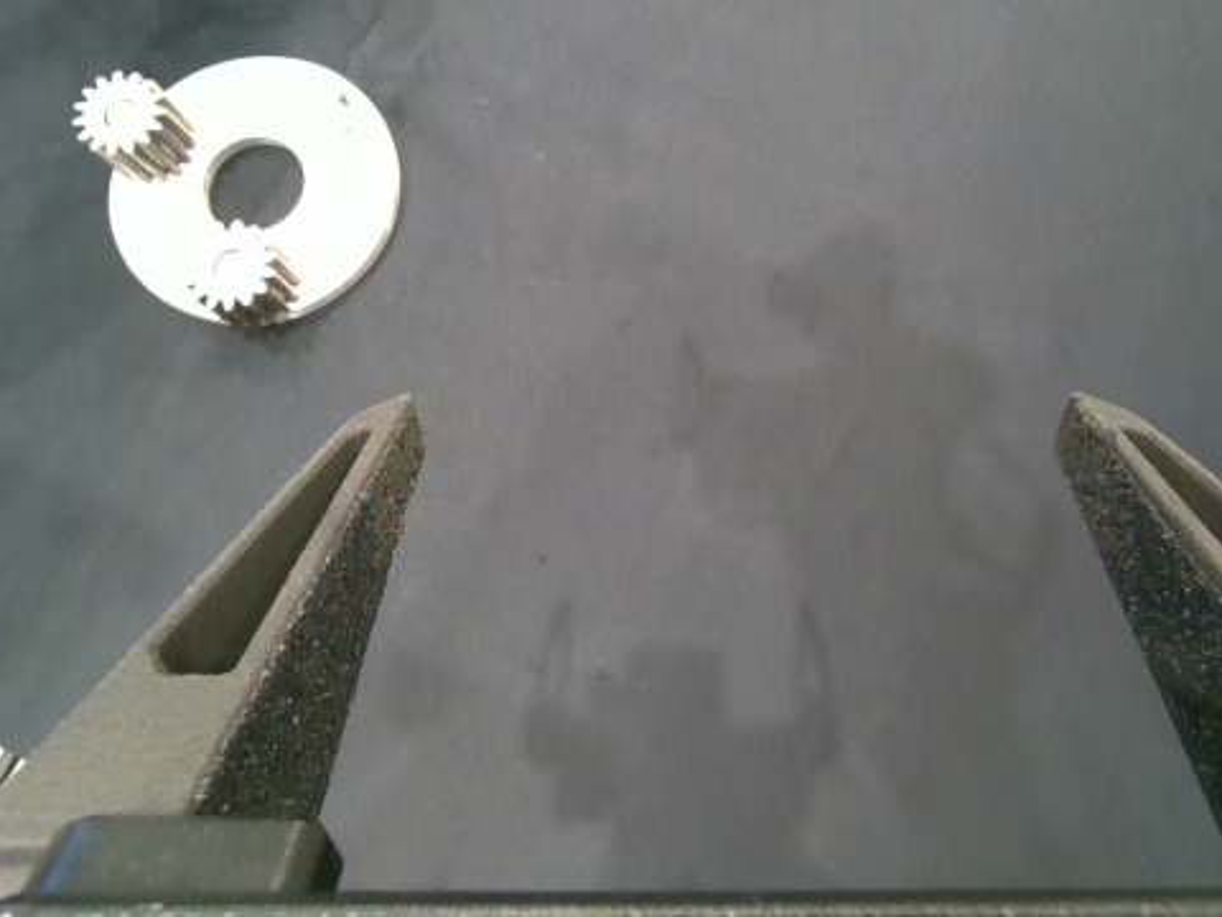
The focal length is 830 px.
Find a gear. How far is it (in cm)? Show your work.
Pixel: (133, 126)
Edge pixels: (107, 159), (163, 93)
Apparent size = sqrt((163 - 107)**2 + (159 - 93)**2) = 87 px
Real size ~ 4.0 cm
Depth = focal length * real size / apparent size = 830 * 4.0 / 87 = 38.2 cm
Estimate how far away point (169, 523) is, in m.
0.372
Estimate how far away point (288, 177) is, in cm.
40.2
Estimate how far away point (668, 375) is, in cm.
38.3
